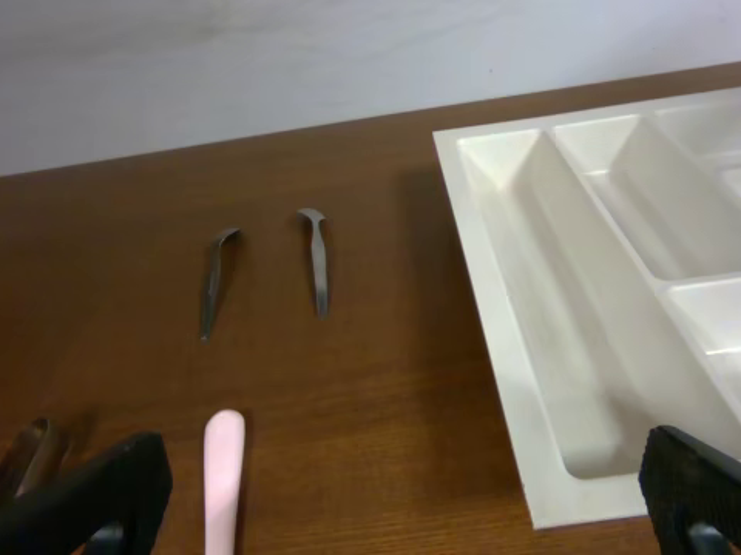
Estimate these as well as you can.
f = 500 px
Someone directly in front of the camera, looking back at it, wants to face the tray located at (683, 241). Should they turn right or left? left
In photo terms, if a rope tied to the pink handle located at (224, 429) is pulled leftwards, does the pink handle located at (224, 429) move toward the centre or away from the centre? away from the centre
